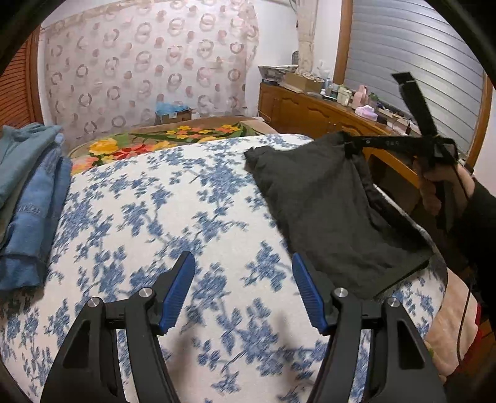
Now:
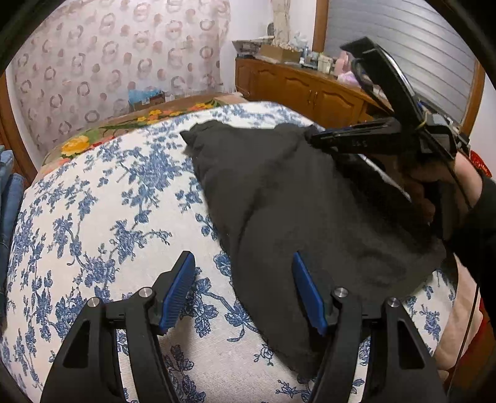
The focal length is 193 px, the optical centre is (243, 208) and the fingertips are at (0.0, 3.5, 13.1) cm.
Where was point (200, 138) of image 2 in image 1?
[260, 159]
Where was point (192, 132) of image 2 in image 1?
[254, 154]
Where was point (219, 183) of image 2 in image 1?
[278, 195]
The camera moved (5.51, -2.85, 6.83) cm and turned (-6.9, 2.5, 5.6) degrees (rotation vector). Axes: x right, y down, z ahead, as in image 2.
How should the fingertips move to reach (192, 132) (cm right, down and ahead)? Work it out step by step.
Same point in image 1: (254, 154)
Lens distortion: too large to triangulate
Estimated depth ≈ 22.0 cm
Right of the camera ≈ -6.4 cm
Down from the camera ≈ -9.5 cm
Offset = (right, down, depth) − fingertips = (-6.4, -9.5, 22.0) − (0.0, 3.5, 13.1) = (-6.4, -13.0, 8.9) cm
Is that point where the fingertips would close? no
